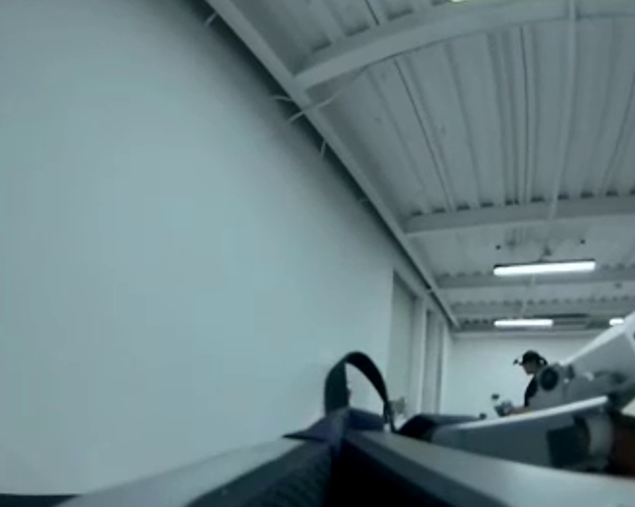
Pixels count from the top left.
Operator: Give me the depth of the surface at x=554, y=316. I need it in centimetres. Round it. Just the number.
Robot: 499
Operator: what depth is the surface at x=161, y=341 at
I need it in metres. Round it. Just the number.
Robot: 1.08
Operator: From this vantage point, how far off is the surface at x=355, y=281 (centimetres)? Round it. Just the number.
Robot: 263
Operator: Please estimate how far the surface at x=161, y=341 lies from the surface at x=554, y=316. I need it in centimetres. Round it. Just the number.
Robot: 687
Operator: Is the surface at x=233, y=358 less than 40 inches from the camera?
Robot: No
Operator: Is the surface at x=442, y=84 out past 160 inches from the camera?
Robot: No
